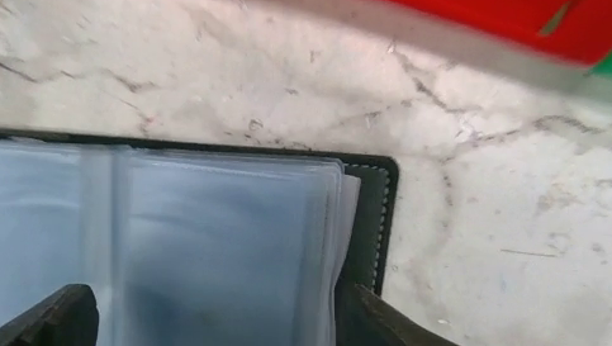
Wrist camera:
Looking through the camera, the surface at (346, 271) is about 17.6 cm away.
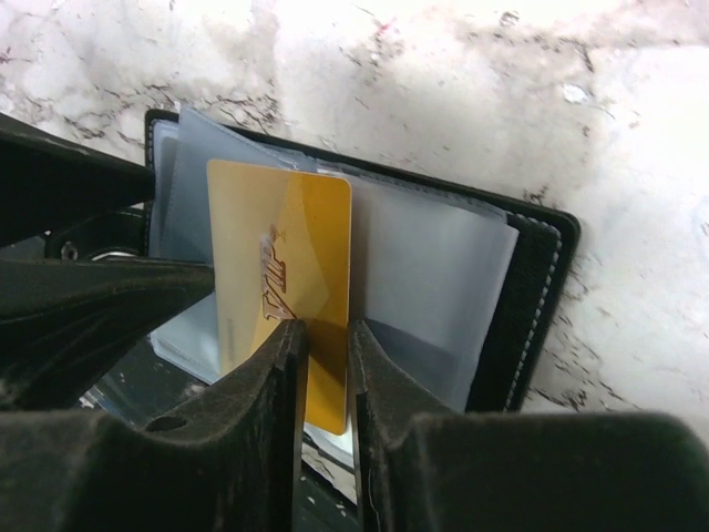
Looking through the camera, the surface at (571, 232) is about 11.5 cm away.
